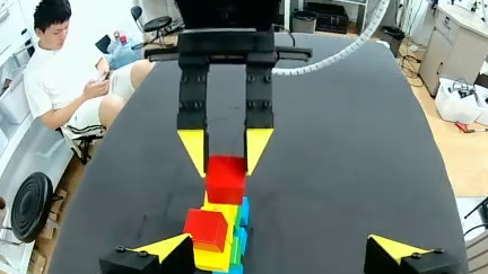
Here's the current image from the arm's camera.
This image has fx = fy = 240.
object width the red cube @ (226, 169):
31 mm
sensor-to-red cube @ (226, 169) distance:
190 mm
